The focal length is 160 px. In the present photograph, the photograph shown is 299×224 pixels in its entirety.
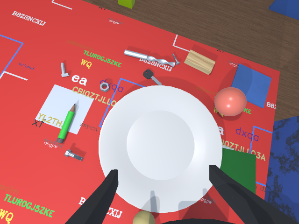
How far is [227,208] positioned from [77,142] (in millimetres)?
349

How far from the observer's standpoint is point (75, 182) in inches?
13.03

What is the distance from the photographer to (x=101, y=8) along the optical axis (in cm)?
45.0

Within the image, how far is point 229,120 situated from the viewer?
39.8cm

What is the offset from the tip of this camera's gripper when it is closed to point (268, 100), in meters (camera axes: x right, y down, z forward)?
(0.298, -0.085, 0.283)

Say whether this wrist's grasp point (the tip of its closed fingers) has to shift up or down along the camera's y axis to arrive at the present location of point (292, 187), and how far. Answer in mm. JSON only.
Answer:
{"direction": "down", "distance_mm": 209}

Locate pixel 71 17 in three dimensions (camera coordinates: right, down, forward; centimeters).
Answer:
(-20.6, -25.1, 43.3)

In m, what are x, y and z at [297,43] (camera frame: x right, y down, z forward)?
(1.549, -0.717, 1.702)

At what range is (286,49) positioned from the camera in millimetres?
1668

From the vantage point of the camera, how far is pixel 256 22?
5.664 feet

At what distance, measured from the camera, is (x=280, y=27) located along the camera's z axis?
1.74 m

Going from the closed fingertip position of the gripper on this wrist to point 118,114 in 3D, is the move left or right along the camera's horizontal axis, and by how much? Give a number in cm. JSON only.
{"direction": "left", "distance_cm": 8.0}

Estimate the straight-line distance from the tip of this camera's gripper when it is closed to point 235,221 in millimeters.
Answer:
314

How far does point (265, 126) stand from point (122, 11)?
166.6cm

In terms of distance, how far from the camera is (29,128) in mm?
350

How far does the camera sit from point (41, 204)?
1.034ft

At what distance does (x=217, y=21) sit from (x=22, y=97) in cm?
188.2

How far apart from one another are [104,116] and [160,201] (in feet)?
0.70

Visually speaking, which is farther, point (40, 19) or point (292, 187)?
point (292, 187)

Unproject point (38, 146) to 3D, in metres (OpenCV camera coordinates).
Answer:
(-0.234, 0.072, 0.342)

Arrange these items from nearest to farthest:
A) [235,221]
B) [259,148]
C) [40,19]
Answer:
[235,221] → [259,148] → [40,19]

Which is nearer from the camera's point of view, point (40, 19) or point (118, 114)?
point (118, 114)

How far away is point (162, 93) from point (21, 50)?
1.179 feet

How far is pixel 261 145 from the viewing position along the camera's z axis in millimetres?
389

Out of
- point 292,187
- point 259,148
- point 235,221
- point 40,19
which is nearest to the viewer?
point 235,221

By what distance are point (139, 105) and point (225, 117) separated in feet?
0.69

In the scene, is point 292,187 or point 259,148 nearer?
point 259,148
